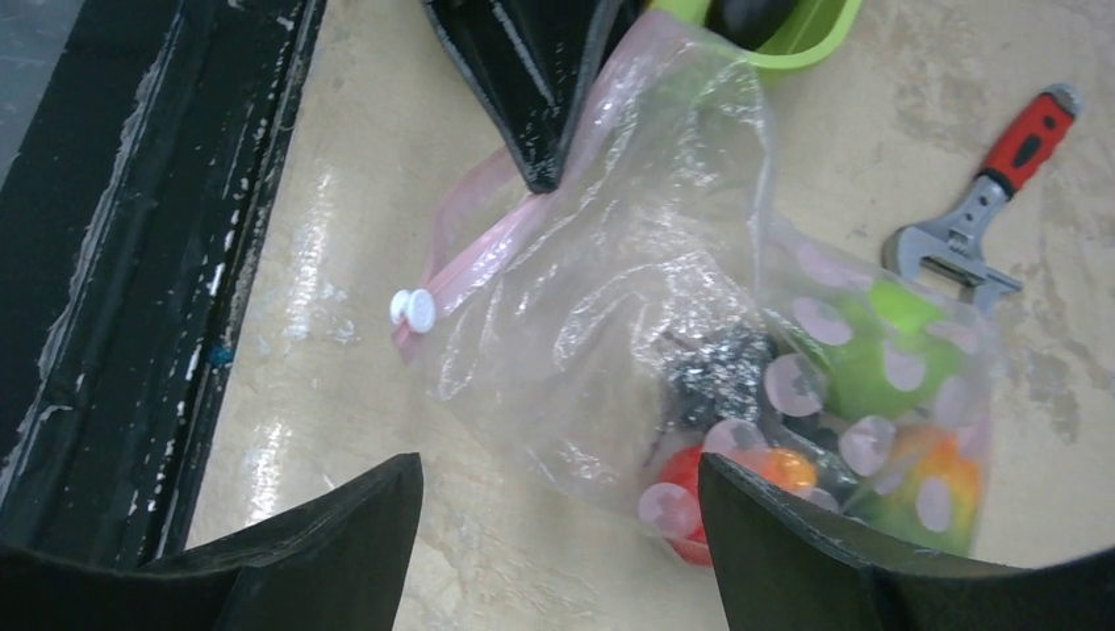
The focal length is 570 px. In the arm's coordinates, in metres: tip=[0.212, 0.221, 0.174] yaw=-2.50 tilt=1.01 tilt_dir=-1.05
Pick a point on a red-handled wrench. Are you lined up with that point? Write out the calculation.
Red-handled wrench: at (1006, 178)
Where the gripper would land, going straight down: (502, 470)
Error right in the image ≈ 0.355 m
Error up in the image ≈ 0.201 m
Image right, in the arm's axes = (cos(yaw), sin(yaw)) = (cos(-2.50), sin(-2.50)) = (-0.801, -0.598)
Image up, in the arm's axes = (-sin(yaw), cos(yaw)) = (0.598, -0.801)
Move = error right × image right + error up × image up = 0.355 × (-0.801, -0.598) + 0.201 × (0.598, -0.801) = (-0.164, -0.373) m
Target = tip + move = (0.212, 0.221) + (-0.164, -0.373) = (0.048, -0.152) m
Length of the move = √((-0.164)² + (-0.373)²) = 0.407 m
Lined up (within 0.02 m)? 0.407 ≥ 0.02, so no
